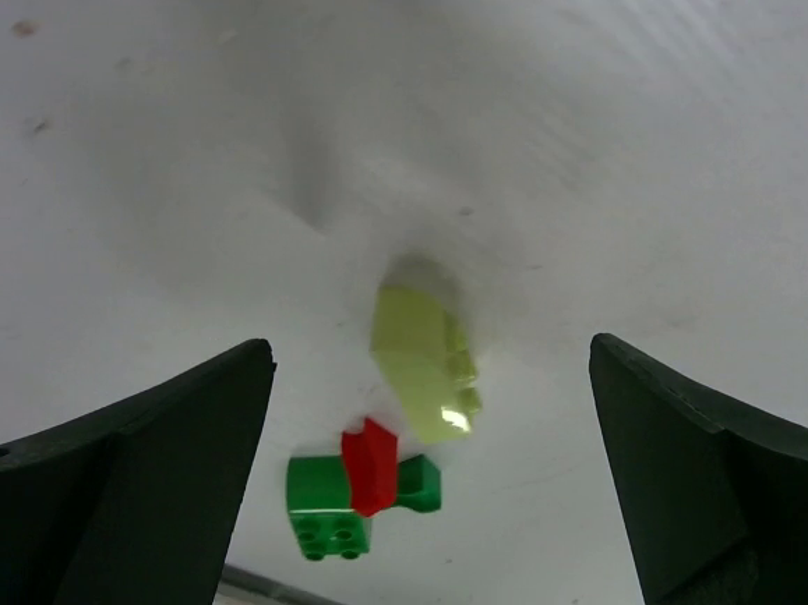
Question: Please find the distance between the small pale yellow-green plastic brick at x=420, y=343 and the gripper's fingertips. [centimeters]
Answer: roughly 2.7 cm

